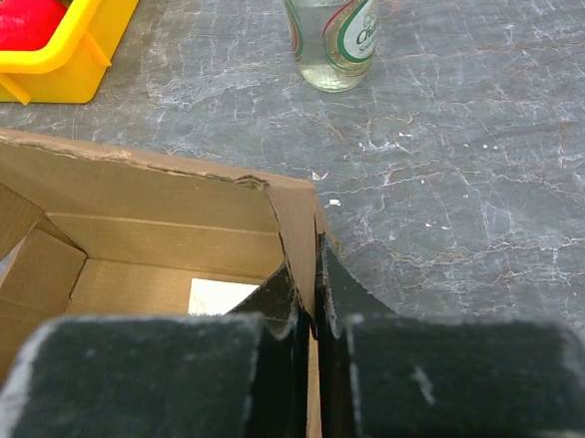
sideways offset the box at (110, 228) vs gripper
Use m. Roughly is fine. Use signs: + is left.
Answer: +0.11
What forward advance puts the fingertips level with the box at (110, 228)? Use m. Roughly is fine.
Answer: 0.04
